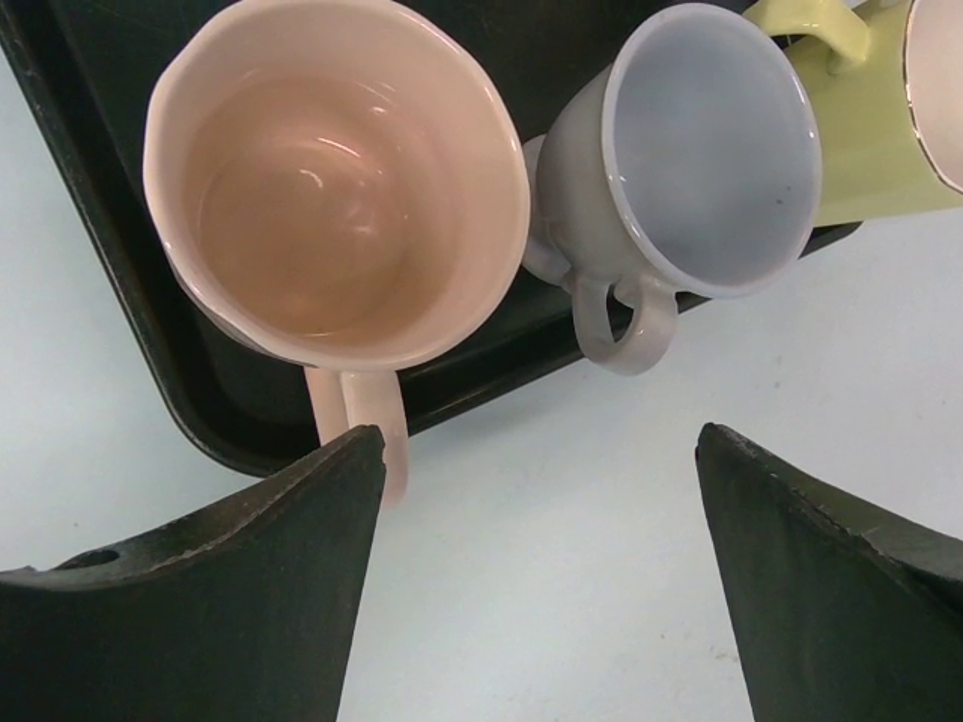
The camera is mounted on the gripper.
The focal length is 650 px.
[request] Camera view: the mug located at (336, 181) left or right of the gripper? Tell me briefly.
[reply] Left, that's it.
[request] Is the tray located at (92, 48) less than 10 cm away from the gripper tips or not? (yes/no)
[reply] No
[request] In the direction the gripper is pointing, how far off is the mug located at (336, 181)? Tell me briefly.
[reply] The mug located at (336, 181): 11.3 cm.
